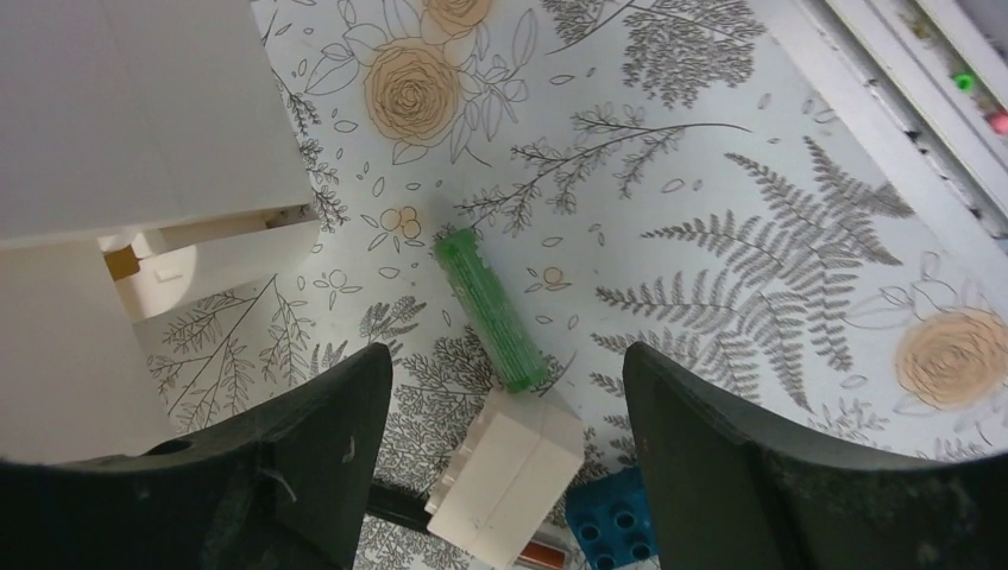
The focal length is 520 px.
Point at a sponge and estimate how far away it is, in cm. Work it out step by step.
Location: (504, 476)
Opposite edges: (461, 443), (557, 501)
Apparent size = √((557 - 461)² + (501 - 443)²) = 112 px
Real size ≈ 4.4 cm
Distance from the camera = focal length · real size / apparent size = 520 · 4.4 / 112 = 20.4 cm
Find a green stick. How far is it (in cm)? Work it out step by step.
Location: (490, 309)
Opposite edges: (451, 232), (531, 388)
Apparent size = √((531 - 451)² + (388 - 232)²) = 175 px
Real size ≈ 7.0 cm
Distance from the camera = focal length · real size / apparent size = 520 · 7.0 / 175 = 20.8 cm
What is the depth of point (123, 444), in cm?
14.0
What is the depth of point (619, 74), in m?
0.193
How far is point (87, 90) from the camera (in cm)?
12.6
